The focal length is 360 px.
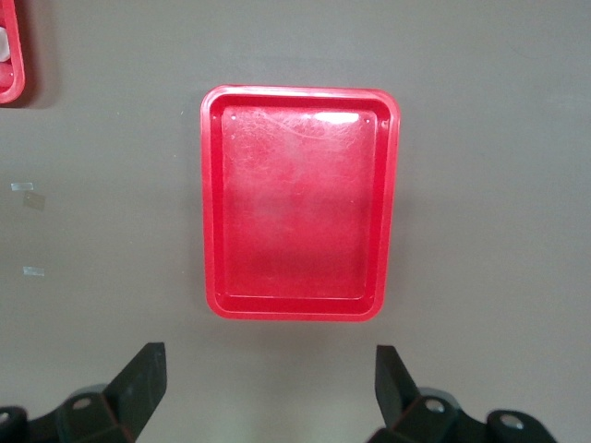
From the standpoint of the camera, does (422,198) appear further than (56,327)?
No

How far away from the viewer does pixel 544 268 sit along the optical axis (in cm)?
55.2

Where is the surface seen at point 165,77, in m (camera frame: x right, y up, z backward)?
(-0.181, 0.199, -0.485)

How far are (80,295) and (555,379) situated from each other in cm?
79.2

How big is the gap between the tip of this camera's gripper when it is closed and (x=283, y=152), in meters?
0.379

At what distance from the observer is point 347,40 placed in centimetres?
47.5

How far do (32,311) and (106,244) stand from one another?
17.3cm

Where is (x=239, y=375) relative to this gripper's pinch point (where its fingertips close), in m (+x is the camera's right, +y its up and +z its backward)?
(-0.086, -0.194, -0.429)

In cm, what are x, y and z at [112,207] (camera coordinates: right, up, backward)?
(-27.5, 2.3, -52.7)

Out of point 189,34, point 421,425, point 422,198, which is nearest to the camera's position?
point 421,425

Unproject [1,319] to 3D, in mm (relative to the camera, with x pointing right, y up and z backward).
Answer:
(-474, -155, -567)

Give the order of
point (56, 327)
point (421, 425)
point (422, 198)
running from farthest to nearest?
point (56, 327) → point (422, 198) → point (421, 425)

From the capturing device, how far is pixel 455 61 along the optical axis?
1.581ft

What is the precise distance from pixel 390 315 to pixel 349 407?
0.184m

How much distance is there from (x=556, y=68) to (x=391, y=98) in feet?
0.777

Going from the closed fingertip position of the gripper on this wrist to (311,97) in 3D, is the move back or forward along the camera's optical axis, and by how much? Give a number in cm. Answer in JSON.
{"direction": "forward", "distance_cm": 30.6}

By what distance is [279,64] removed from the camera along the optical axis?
0.482 metres

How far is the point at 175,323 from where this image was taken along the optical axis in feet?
1.872

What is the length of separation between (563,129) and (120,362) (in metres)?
0.768

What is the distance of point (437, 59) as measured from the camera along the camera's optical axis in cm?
48.1

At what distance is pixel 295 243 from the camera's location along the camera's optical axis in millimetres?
539

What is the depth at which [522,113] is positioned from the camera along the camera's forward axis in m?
0.498

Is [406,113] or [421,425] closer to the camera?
[421,425]

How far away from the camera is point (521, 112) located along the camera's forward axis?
0.498 m

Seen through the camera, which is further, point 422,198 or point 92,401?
point 422,198

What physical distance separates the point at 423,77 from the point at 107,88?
1.424 ft

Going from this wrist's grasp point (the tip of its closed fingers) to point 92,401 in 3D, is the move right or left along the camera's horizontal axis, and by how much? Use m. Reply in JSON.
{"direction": "left", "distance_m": 0.052}
